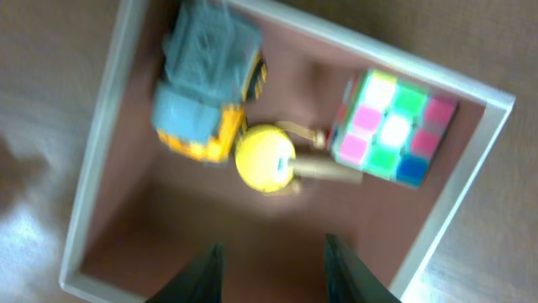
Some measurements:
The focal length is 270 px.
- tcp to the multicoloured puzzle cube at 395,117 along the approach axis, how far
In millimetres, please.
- Approximately 86 mm
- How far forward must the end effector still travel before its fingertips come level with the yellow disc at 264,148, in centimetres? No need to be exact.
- Approximately 13 cm
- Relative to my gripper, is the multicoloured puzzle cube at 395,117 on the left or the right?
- Right
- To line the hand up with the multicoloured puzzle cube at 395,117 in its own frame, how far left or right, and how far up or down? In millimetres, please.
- 77 mm right and 21 mm up
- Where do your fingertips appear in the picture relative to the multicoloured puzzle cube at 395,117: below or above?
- Below
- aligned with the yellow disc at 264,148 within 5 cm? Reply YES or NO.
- YES
